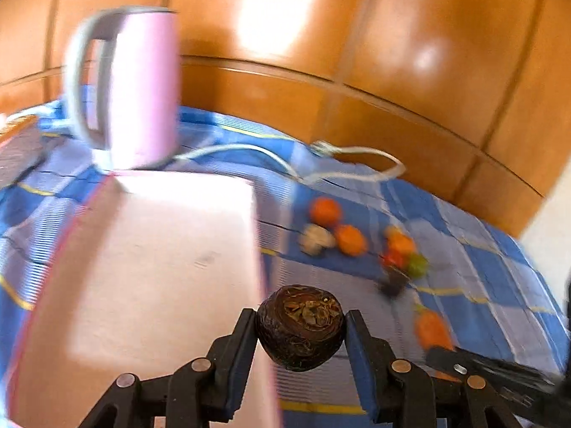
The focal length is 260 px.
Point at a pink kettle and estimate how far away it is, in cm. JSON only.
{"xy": [134, 93], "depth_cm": 23.2}
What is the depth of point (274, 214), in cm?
33.1
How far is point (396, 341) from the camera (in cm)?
23.7
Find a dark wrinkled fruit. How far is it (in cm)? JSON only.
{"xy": [301, 327], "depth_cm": 10.7}
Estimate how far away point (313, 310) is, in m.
0.11
